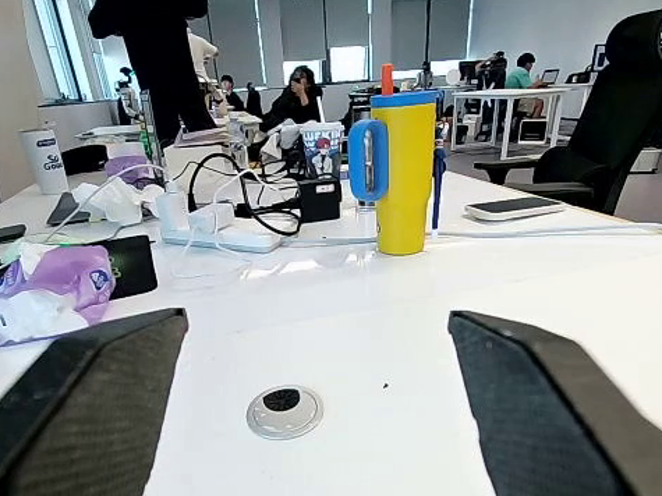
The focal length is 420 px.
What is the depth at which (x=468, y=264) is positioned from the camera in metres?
0.491

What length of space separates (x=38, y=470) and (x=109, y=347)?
0.021 m

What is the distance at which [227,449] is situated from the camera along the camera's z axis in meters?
0.253

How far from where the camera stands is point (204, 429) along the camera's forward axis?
0.882 feet

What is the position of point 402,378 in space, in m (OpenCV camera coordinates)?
(0.053, 0.098, 0.309)

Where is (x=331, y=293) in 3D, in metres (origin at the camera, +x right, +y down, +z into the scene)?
(0.000, 0.048, 0.442)

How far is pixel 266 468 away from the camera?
0.238m

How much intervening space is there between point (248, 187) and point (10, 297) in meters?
0.538

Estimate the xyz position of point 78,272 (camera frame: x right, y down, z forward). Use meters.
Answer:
(-0.259, 0.025, 0.422)

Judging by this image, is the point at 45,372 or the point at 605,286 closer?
the point at 45,372

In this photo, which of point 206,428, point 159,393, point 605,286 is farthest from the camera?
point 605,286

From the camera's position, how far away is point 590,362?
0.064 meters

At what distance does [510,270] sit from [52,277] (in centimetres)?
47.5

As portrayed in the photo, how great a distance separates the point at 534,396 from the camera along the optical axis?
2.48 inches

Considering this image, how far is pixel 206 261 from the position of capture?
21.44 inches

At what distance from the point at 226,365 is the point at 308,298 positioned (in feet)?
0.415

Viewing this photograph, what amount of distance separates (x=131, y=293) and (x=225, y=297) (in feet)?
0.370

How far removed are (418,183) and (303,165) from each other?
1.112 feet

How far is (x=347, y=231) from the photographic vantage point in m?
0.618

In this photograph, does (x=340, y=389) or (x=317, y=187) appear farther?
(x=317, y=187)

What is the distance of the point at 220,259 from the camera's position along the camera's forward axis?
54.2cm

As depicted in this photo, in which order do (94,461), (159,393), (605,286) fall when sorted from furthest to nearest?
(605,286)
(159,393)
(94,461)

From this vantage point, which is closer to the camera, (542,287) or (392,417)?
(392,417)
